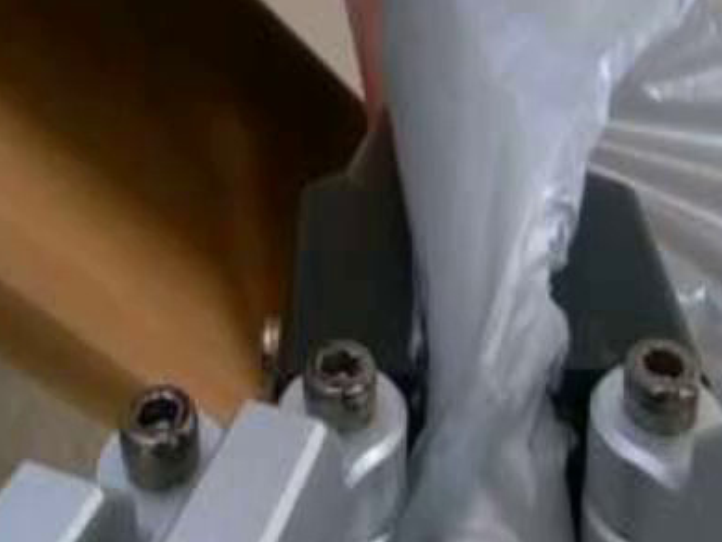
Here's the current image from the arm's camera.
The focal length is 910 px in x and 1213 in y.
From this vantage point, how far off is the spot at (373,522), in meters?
Around 0.098 meters

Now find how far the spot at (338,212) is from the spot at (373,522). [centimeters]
Around 3.5 centimeters

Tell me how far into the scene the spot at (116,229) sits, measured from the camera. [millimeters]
Around 548 millimeters

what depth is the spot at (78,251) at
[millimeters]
Around 523 millimeters

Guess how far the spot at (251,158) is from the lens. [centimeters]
Around 65.6 centimeters

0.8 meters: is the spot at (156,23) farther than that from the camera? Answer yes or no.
No

